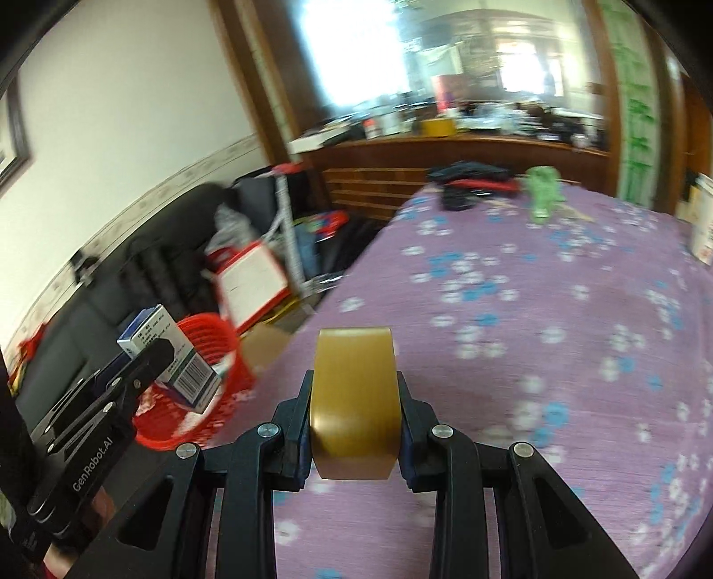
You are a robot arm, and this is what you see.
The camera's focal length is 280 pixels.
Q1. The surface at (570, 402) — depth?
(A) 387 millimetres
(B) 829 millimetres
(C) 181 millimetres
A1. (C) 181 millimetres

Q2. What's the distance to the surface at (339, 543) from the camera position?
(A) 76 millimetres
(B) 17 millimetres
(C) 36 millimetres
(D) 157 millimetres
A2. (D) 157 millimetres

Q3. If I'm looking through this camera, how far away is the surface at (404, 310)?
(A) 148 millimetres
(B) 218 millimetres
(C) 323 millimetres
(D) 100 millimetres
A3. (C) 323 millimetres

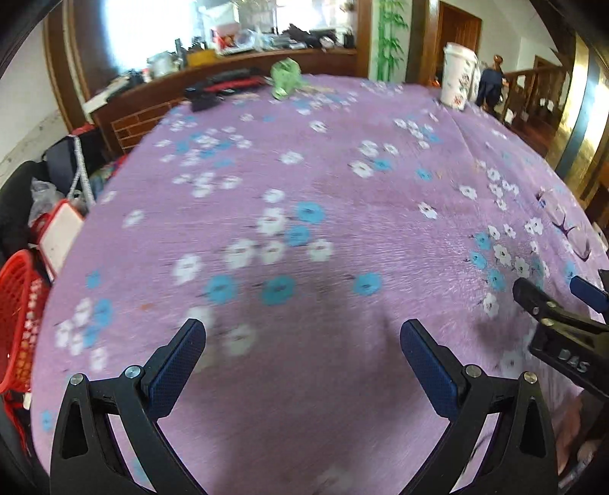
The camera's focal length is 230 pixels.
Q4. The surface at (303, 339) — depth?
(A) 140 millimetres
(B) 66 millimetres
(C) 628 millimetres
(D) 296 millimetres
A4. (A) 140 millimetres

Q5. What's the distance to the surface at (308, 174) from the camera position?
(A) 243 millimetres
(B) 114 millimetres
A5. (A) 243 millimetres

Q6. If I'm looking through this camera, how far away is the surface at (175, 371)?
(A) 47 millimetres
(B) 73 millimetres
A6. (B) 73 millimetres

